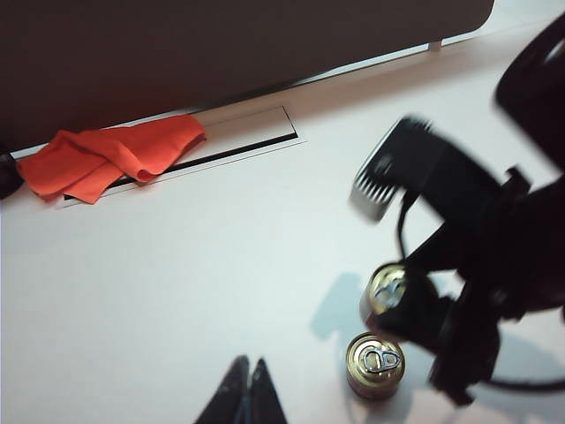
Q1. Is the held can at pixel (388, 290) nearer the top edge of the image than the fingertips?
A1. yes

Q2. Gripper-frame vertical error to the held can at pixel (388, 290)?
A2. 11.6 centimeters down

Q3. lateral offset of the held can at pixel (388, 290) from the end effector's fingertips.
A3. 8.1 centimeters to the right

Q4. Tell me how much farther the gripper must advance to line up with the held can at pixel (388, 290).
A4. 17.1 centimeters

